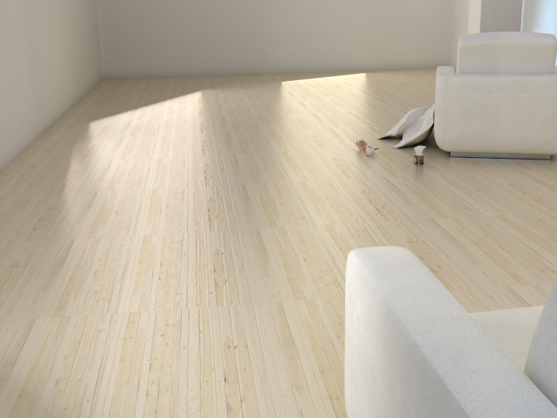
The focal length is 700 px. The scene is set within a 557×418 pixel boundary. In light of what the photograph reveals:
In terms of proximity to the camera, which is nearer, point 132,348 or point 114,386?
point 114,386

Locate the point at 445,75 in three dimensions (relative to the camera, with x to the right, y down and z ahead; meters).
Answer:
(1.14, -0.91, 4.78)

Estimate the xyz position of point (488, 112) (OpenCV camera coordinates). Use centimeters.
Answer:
(141, -65, 473)

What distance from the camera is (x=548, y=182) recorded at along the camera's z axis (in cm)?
426

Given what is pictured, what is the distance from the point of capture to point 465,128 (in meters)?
4.80

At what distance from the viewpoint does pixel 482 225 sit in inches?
137

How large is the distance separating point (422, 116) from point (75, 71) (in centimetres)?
450

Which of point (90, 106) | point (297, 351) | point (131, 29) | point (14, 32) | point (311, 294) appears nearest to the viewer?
point (297, 351)

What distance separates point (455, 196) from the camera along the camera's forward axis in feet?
13.2

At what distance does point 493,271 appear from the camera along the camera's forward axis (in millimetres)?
2909

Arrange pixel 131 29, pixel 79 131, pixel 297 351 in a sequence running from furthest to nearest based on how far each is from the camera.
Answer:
pixel 131 29 > pixel 79 131 > pixel 297 351

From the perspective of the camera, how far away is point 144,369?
2195mm

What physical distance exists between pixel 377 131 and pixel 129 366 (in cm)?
418

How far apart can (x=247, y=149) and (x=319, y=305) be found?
2904 mm

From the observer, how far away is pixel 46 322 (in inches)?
99.6

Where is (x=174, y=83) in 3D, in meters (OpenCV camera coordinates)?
(-1.45, -1.76, 9.83)

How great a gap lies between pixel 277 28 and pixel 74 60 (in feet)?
12.1

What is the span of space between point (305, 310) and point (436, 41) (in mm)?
9332

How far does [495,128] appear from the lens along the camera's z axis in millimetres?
4757

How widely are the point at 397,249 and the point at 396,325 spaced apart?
35 cm

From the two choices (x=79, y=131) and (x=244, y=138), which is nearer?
(x=244, y=138)

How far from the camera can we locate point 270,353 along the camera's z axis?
7.47 feet

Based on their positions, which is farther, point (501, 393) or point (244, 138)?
point (244, 138)
